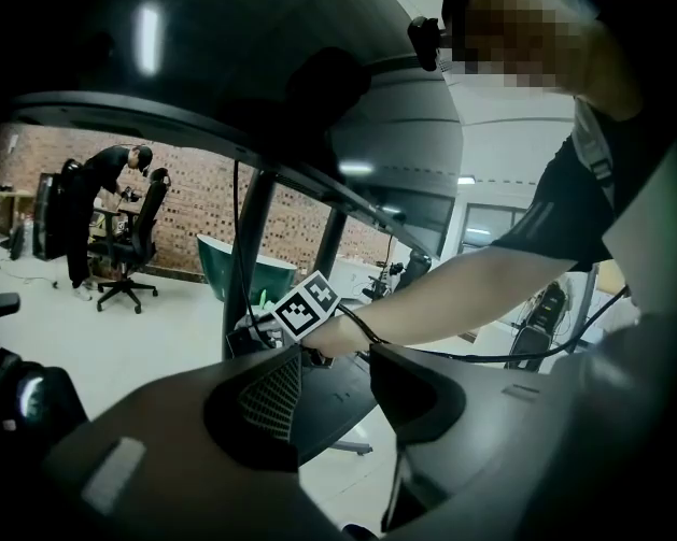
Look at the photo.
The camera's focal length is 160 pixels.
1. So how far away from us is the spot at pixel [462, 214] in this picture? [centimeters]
279.0 cm
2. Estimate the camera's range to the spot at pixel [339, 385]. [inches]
13.7 in
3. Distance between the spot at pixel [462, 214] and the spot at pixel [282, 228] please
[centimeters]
347.1 cm
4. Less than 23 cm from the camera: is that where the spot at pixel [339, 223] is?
No
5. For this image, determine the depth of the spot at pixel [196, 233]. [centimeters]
169.2 cm
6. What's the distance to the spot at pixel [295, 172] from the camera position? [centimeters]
16.3 cm
